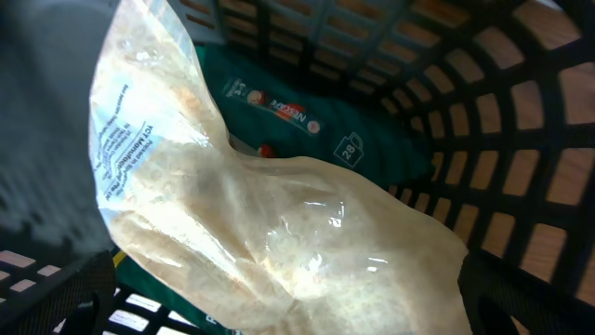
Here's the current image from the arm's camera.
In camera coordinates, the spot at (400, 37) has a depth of 16.3cm.
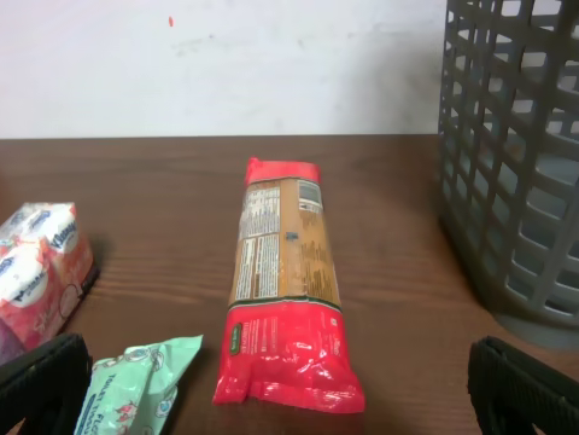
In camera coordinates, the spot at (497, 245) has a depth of 28.8cm.
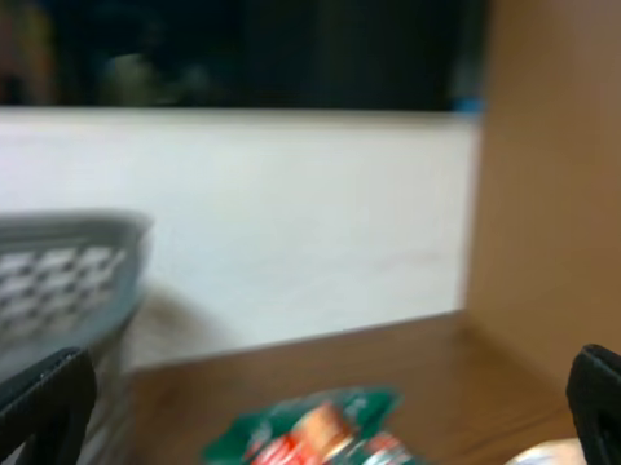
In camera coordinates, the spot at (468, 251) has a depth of 79.2cm.
